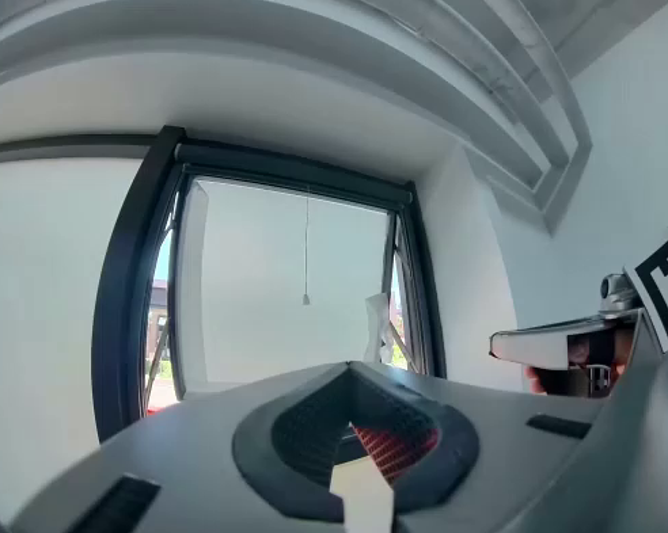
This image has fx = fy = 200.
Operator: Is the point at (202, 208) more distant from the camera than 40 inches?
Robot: No.
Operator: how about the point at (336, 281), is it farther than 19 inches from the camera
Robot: Yes.
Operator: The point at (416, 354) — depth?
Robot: 27.6 inches.
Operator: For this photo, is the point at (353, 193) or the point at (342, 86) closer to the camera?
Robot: The point at (342, 86).
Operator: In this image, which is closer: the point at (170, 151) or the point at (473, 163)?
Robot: The point at (170, 151).
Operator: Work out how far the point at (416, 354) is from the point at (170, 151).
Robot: 41.4 inches.
